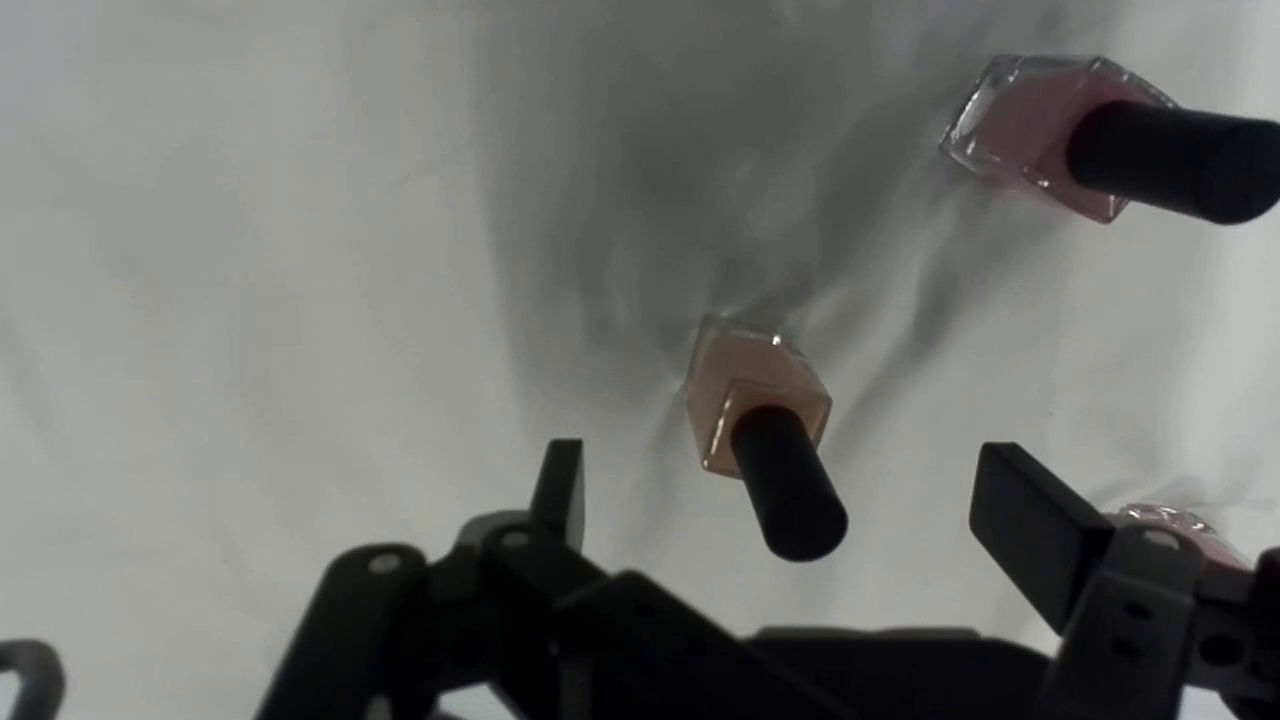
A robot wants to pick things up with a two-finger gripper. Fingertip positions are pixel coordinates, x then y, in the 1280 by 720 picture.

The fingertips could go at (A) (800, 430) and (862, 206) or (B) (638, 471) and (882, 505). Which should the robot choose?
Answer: B

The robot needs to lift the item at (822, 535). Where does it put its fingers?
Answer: [[693, 477], [853, 416]]

